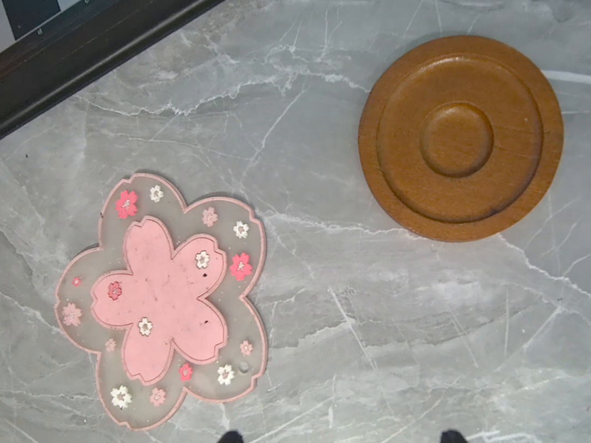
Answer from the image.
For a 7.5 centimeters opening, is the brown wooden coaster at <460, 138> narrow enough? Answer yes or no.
no
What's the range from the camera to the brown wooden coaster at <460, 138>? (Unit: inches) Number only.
8.3
